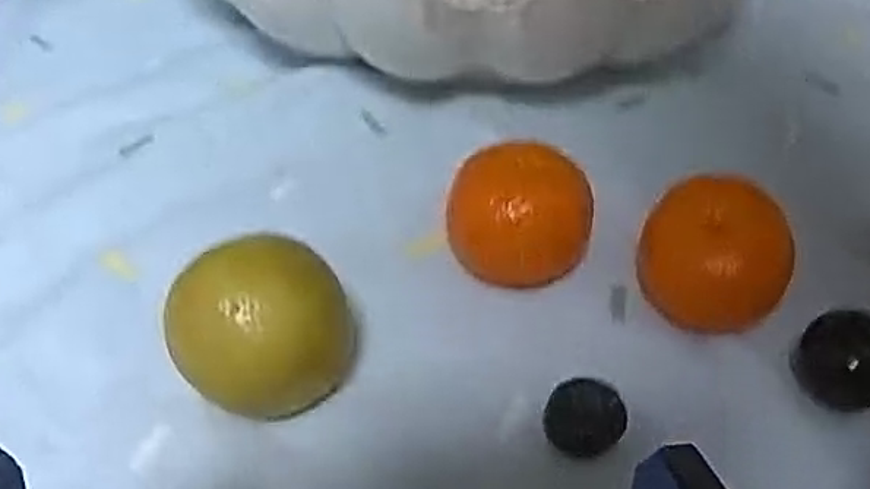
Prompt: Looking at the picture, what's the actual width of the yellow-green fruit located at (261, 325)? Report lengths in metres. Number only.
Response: 0.046

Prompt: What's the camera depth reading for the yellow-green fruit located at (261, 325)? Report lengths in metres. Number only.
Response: 0.216

